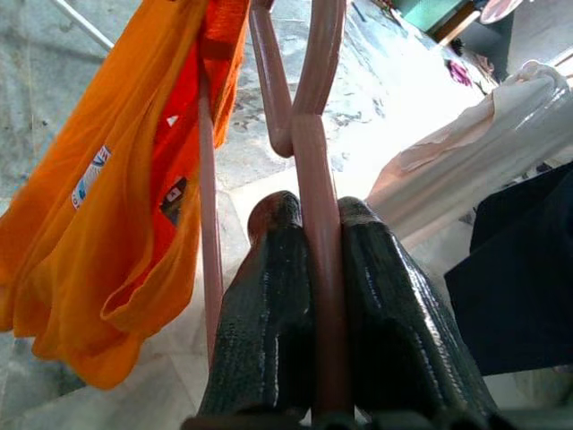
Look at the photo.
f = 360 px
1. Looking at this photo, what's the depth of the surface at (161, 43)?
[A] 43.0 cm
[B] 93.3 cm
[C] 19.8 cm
C
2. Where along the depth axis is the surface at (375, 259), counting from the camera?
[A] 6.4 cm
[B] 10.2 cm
A
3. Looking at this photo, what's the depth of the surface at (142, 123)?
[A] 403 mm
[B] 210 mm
B
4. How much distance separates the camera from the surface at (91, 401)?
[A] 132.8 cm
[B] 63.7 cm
B
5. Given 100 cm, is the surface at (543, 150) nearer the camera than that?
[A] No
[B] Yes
B
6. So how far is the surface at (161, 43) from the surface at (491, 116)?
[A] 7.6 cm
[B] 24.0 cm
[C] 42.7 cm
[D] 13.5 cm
C
